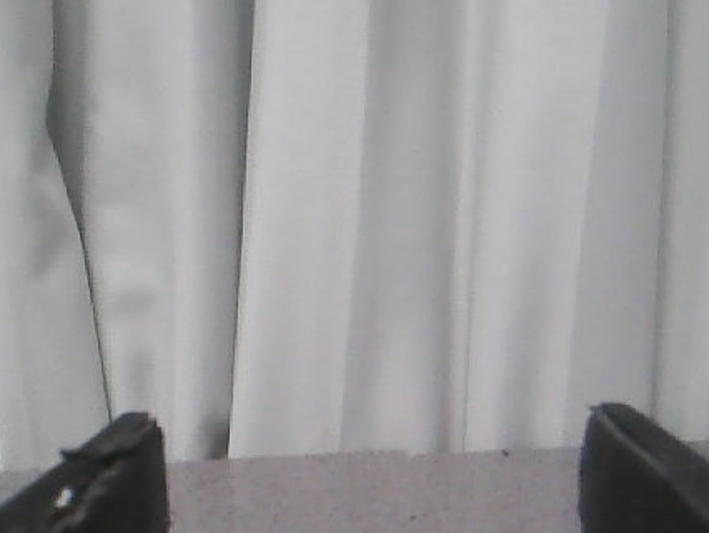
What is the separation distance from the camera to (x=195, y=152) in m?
0.543

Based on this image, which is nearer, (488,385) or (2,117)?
(2,117)

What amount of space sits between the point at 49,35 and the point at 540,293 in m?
0.377

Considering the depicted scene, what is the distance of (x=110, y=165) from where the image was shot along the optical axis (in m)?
0.562

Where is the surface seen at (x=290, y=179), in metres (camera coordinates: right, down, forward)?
(-0.043, -0.059, 0.556)

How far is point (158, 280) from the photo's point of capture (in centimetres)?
57.5

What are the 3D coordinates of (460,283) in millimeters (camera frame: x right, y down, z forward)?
(80, 13, 621)

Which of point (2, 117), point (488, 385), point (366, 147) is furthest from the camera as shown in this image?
point (488, 385)

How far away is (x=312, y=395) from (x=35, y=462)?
0.193m

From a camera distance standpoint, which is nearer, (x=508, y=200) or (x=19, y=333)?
(x=19, y=333)

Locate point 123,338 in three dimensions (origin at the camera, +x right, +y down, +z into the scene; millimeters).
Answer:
(-162, 51, 581)

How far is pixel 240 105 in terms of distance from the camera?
556 mm

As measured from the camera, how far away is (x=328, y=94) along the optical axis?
21.43 inches

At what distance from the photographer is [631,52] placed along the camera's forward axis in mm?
568

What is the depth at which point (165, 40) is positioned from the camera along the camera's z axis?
1.753 ft

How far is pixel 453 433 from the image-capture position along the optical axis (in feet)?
2.084

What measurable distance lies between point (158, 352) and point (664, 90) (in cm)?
41.1

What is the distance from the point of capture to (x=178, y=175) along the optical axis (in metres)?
0.550

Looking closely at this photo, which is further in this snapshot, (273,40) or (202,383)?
(202,383)

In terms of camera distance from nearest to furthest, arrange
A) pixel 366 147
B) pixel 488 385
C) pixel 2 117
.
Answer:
pixel 2 117 → pixel 366 147 → pixel 488 385

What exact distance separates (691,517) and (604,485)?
0.071 feet

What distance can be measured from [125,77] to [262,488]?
28.8 centimetres

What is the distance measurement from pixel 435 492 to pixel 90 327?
0.260 metres
